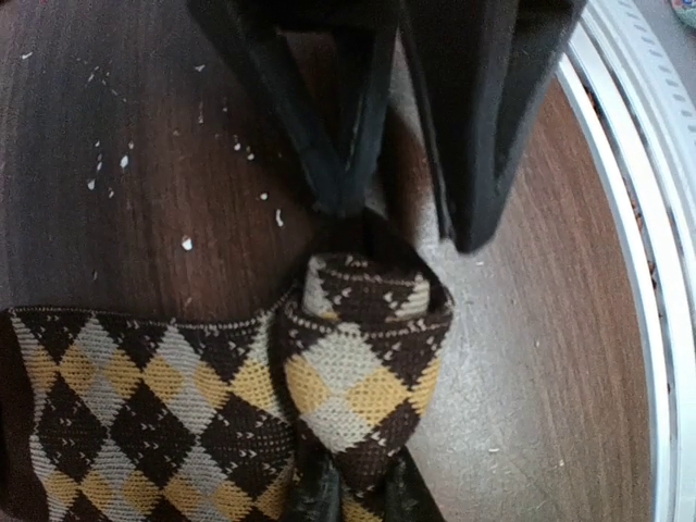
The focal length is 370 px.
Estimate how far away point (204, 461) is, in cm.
9.2
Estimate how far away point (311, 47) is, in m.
0.12
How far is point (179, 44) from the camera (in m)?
0.12
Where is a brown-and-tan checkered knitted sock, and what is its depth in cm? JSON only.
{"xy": [365, 326], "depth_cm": 7.8}
